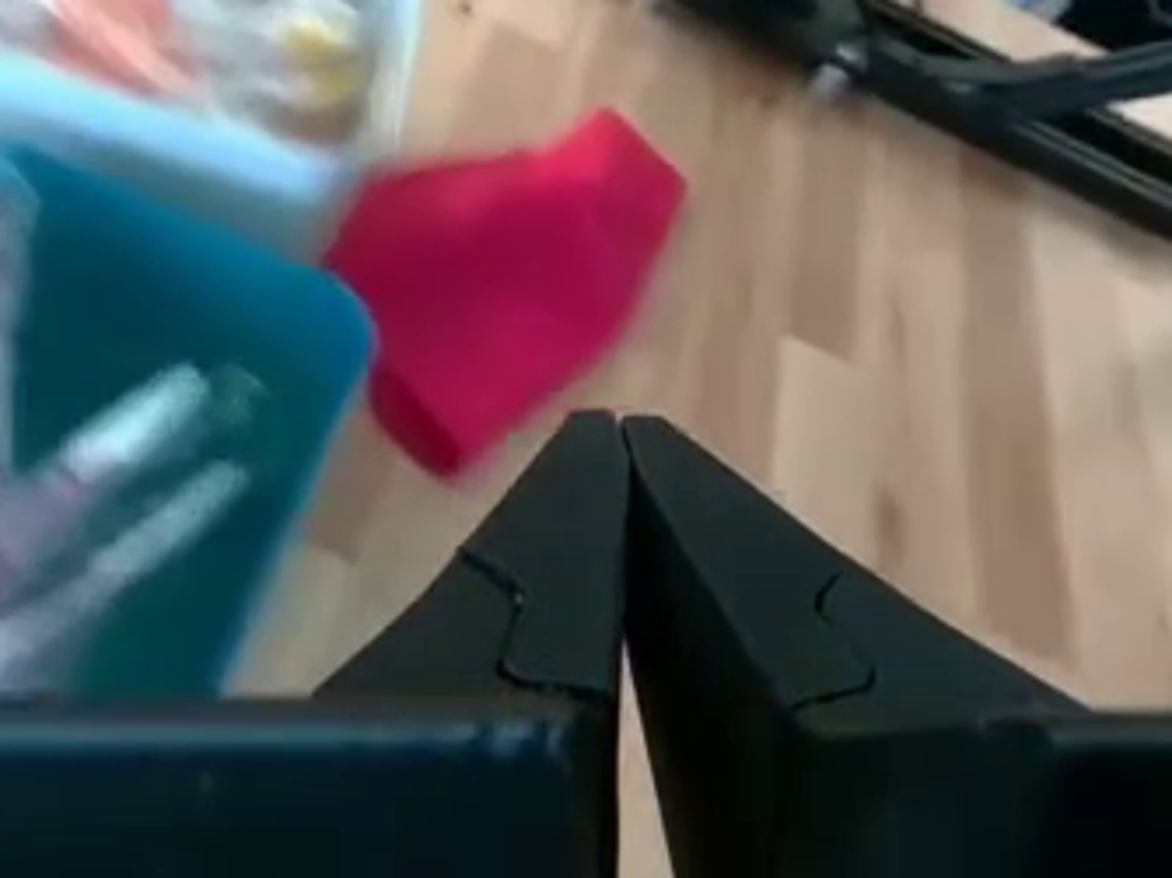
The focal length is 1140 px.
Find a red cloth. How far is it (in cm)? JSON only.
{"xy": [495, 250], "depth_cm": 41.7}
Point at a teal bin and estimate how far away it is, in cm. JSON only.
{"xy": [152, 292], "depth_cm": 33.6}
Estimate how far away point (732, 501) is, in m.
0.09
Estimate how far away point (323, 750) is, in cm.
3.5
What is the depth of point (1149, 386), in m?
0.55
